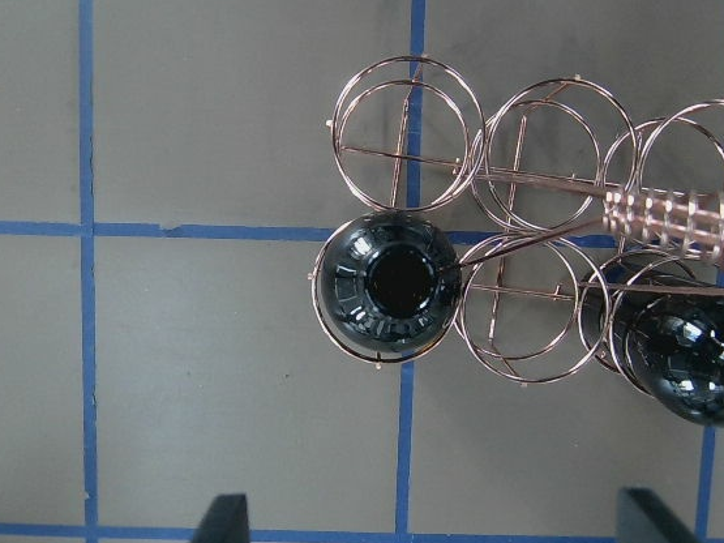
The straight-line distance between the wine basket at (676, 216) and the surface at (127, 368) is 16.9 inches.
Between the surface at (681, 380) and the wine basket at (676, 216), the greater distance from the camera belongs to the surface at (681, 380).
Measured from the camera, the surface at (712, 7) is 17.0 inches away.
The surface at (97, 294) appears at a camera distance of 18.4 inches.
